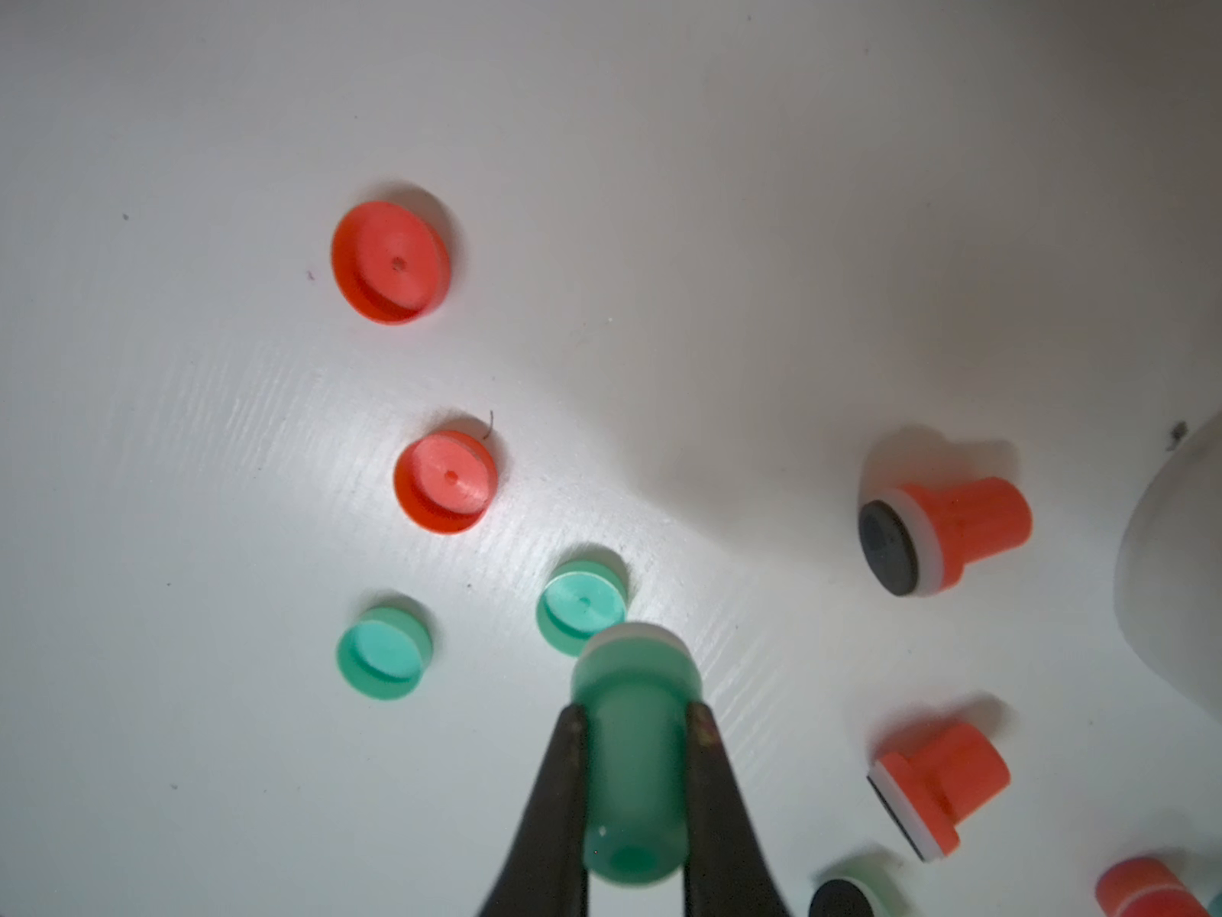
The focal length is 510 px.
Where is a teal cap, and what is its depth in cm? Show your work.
Position in the image: (386, 647)
Edge pixels: (362, 692), (406, 611)
Size in pixels = sqrt((406 - 362)**2 + (692 - 611)**2) = 92 px
Real size ~ 2.9 cm
Distance from the camera = focal length * real size / size in pixels = 510 * 2.9 / 92 = 16.1 cm
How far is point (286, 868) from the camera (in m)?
0.18
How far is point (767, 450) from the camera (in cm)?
14.0
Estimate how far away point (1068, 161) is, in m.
0.12
